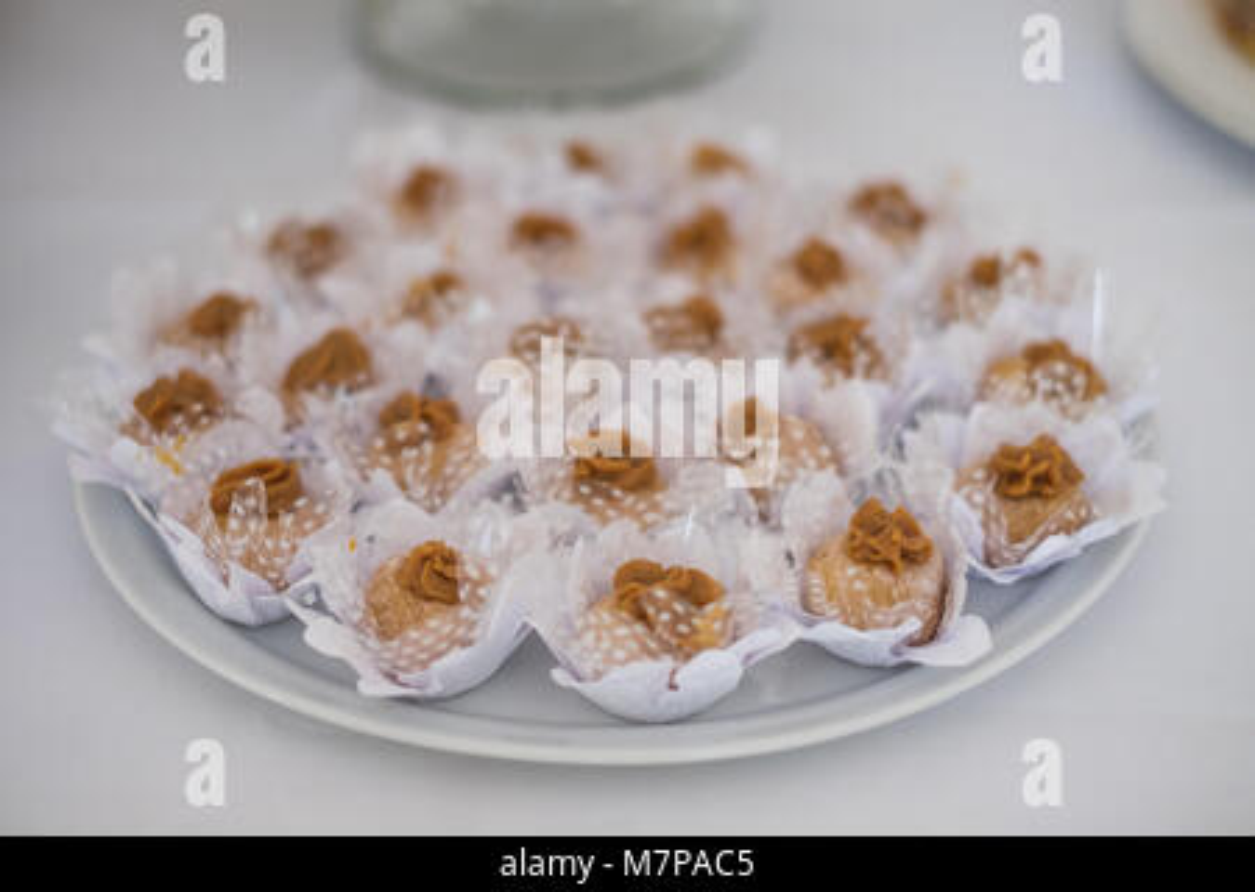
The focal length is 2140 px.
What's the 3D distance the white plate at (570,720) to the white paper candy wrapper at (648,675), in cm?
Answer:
around 3.6 cm
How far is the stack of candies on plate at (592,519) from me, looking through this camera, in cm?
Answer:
around 58.9 cm
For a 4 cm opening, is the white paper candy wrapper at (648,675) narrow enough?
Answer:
no
